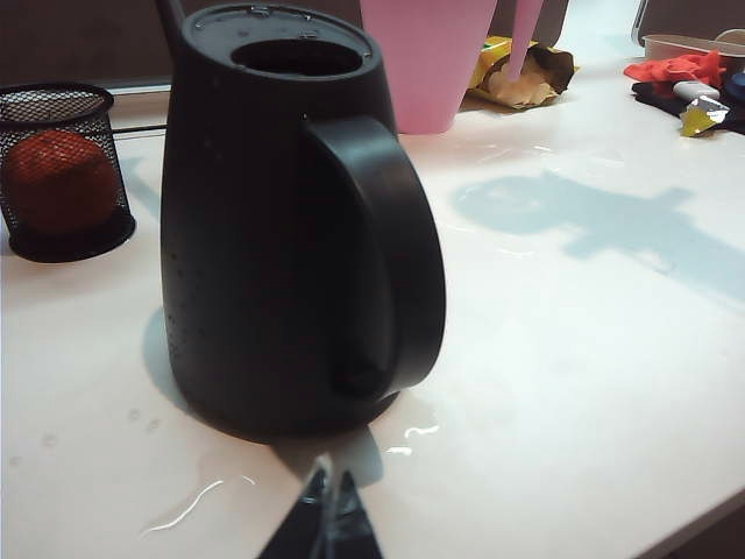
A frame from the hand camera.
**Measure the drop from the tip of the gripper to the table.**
Around 131mm

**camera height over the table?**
Around 217mm

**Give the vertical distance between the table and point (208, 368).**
Around 40mm

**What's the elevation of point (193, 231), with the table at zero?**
Around 106mm

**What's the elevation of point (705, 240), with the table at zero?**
Around 0mm

